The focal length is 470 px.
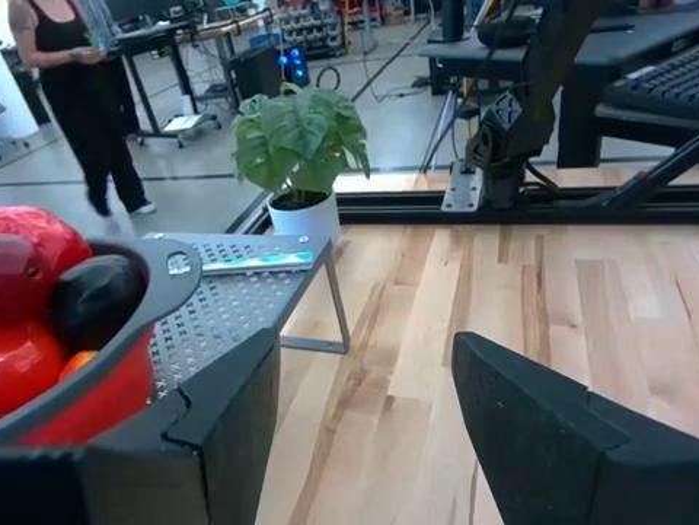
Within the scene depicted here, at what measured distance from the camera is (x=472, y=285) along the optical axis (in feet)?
1.855

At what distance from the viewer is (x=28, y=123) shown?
184.55 inches

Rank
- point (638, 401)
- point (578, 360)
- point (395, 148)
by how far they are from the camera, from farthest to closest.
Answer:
point (395, 148), point (578, 360), point (638, 401)

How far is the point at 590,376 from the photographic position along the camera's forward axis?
428 mm

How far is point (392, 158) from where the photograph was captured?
314.8 centimetres

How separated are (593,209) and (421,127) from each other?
3.086m

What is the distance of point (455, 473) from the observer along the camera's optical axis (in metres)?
0.370

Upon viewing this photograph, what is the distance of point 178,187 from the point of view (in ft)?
11.152

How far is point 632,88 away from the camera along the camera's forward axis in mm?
760

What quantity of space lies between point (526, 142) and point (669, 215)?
203 mm

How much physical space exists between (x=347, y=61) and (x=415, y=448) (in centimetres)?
530.7

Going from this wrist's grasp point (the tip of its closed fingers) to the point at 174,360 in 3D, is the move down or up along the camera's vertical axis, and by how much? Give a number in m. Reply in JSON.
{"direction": "down", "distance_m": 0.049}

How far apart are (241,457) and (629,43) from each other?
999 mm

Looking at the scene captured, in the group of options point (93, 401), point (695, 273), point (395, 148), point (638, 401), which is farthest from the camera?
point (395, 148)

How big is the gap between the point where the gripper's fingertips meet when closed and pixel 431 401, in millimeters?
346

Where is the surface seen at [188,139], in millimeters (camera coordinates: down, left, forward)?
(-1142, 1499, 4307)

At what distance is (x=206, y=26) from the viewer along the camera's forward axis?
427.0 cm

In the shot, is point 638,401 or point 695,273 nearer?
point 638,401

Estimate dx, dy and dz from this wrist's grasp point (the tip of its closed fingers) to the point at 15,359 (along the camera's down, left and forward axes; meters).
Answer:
(0.027, 0.168, 0.110)

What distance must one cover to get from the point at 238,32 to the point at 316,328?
15.486ft

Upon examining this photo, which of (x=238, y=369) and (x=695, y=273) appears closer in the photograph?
(x=238, y=369)

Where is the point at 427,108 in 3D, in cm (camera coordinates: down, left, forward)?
(-125.5, -63.0, 390.1)

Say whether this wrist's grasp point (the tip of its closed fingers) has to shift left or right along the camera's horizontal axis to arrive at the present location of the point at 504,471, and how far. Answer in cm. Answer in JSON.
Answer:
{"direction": "right", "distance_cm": 2.3}

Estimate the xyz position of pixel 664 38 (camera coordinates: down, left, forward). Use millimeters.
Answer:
(-385, -541, 837)

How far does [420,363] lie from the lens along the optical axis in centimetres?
47.2

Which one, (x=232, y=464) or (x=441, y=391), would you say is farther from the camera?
(x=441, y=391)
